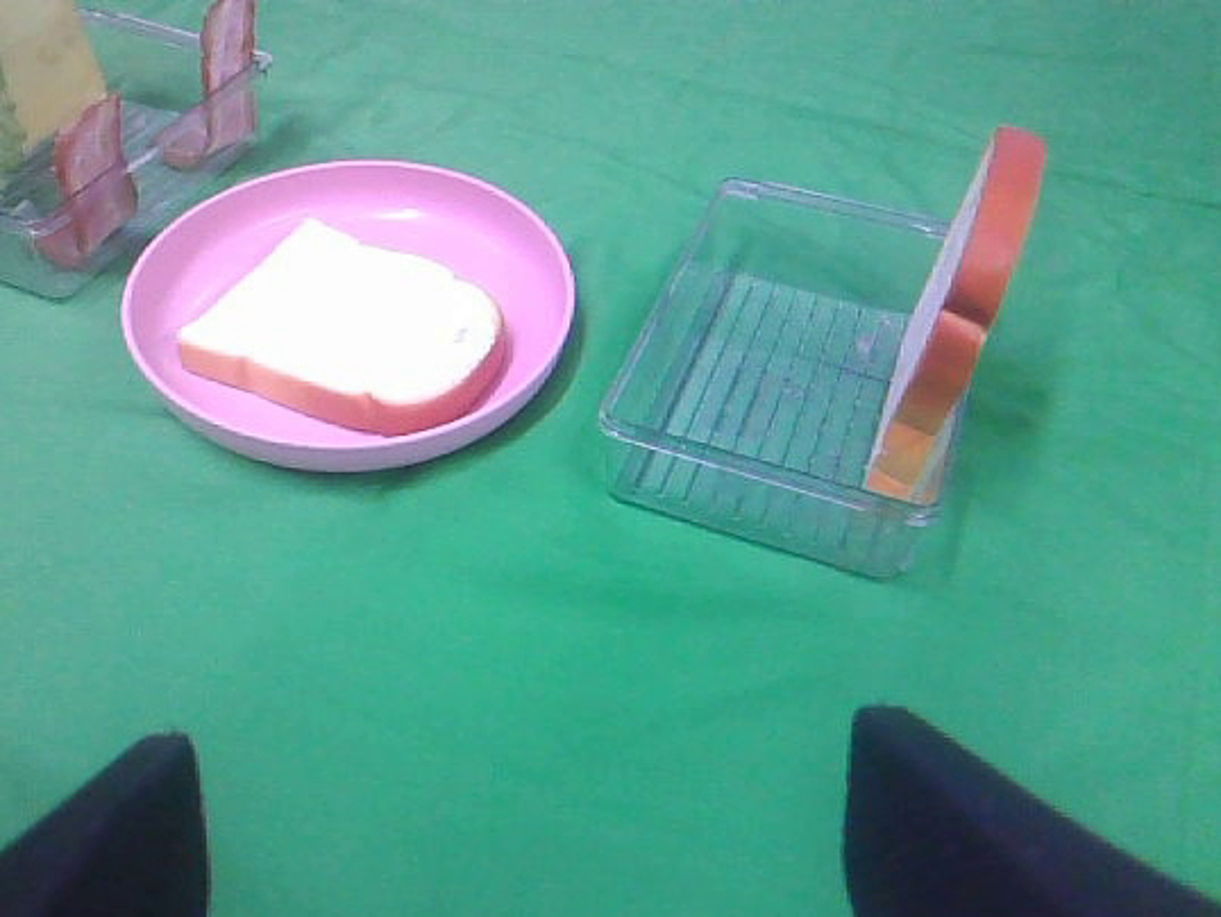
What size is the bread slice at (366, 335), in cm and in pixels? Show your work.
Real size ≈ 13.1 cm
Edge pixels: (229, 288), (495, 380)
Size in the image = √((495 - 229)² + (380 - 288)²) = 281 px
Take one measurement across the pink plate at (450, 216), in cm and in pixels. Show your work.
Real size ≈ 20.1 cm
Edge pixels: (123, 316), (570, 316)
Size in the image = 570 - 123 = 447 px
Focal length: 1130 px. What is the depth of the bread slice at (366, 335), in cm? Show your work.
Depth = focal length · real size / size in the image = 1130 · 13.1 / 281 = 52.7 cm
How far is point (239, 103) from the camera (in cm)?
62.6
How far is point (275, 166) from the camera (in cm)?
64.1
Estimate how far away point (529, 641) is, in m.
0.428
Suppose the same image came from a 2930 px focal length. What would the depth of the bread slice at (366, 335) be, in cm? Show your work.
Depth = focal length · real size / size in the image = 2930 · 13.1 / 281 = 136.6 cm
